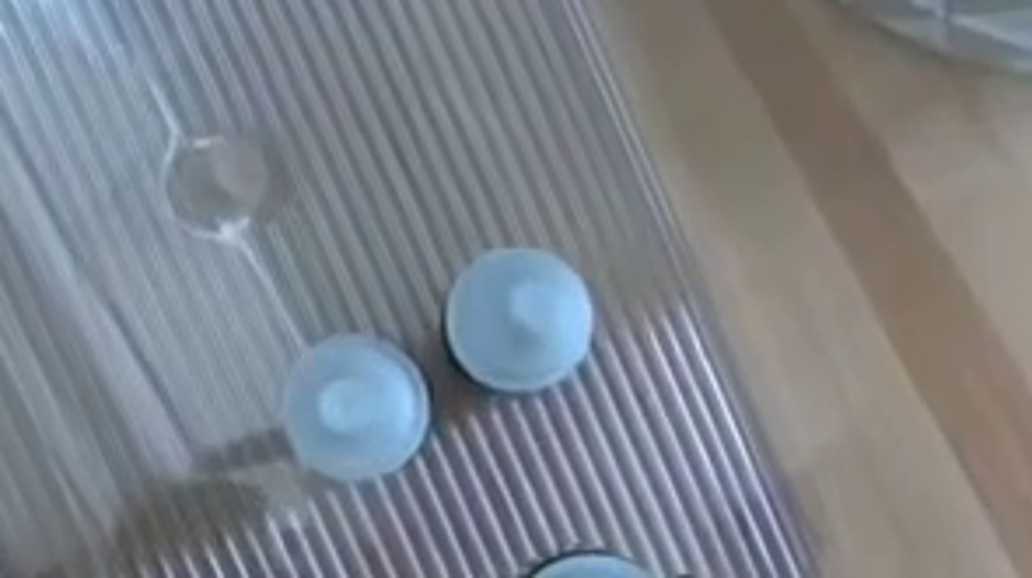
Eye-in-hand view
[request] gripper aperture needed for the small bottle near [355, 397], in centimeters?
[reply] 2.1 centimeters
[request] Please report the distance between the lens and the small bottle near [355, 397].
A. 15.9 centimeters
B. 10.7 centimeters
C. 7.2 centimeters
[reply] A.
